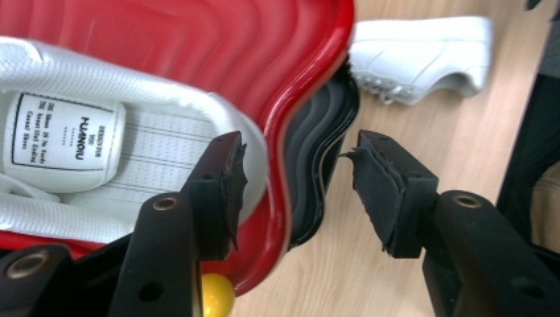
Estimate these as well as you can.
Next: depth of the point at (292, 156) minus depth of the glossy red wavy shelf near (264, 60).
A. 40 cm
B. 21 cm
Answer: B
How far is the point at (192, 75) from me, looking through this camera?
A. 93 cm
B. 196 cm
C. 44 cm
D. 21 cm
Answer: D
So how far away from us is the point at (308, 221) in this picture?
A. 24 cm
B. 42 cm
C. 13 cm
D. 8 cm
Answer: B
Which is nearest the camera out of the point at (363, 99) and the point at (325, 78)?
A. the point at (363, 99)
B. the point at (325, 78)
Answer: B
From where this photo was taken, how far away is the point at (293, 71)?
A. 44 cm
B. 87 cm
C. 22 cm
D. 11 cm
Answer: C
What's the as-the-crow-flies distance from the glossy red wavy shelf near (264, 60) to the point at (308, 221)?
A. 27 cm
B. 37 cm
Answer: A
Work out how far the point at (219, 54) is from the camera's viewpoint.
A. 21 cm
B. 12 cm
Answer: A
